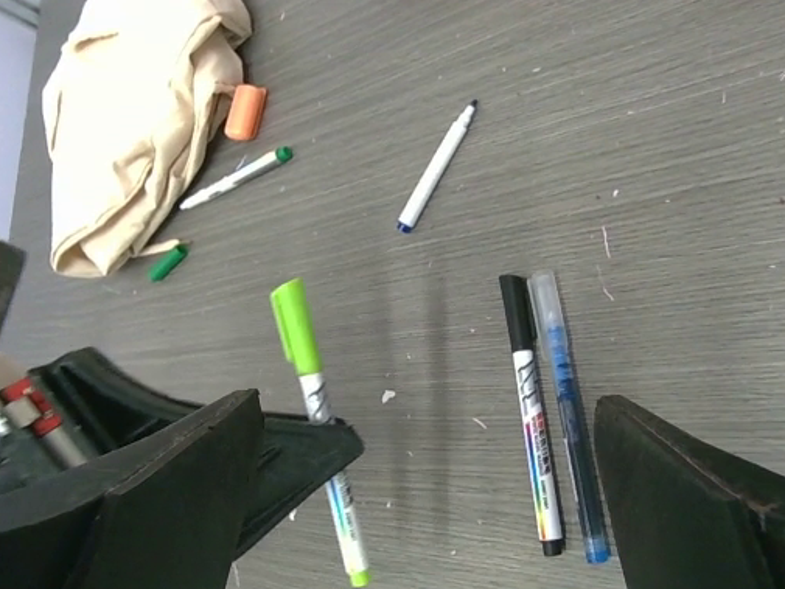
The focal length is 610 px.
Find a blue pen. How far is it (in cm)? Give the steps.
Position in the image: (544, 294)
Edges: (539, 271), (601, 562)
Size in the image = sqrt((601 - 539)^2 + (562 - 271)^2) = 298 px
Physical size ≈ 14.1 cm
Depth = focal length * physical size / size in the image = 610 * 14.1 / 298 = 28.9 cm
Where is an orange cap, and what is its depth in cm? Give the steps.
Position in the image: (251, 97)
Edges: (238, 141), (253, 85)
Size in the image = sqrt((253 - 238)^2 + (141 - 85)^2) = 58 px
Physical size ≈ 4.3 cm
Depth = focal length * physical size / size in the image = 610 * 4.3 / 58 = 45.2 cm
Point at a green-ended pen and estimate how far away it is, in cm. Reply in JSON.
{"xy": [289, 303], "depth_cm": 26.0}
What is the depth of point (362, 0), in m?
0.426
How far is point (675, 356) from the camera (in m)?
0.276
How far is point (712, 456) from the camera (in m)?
0.100
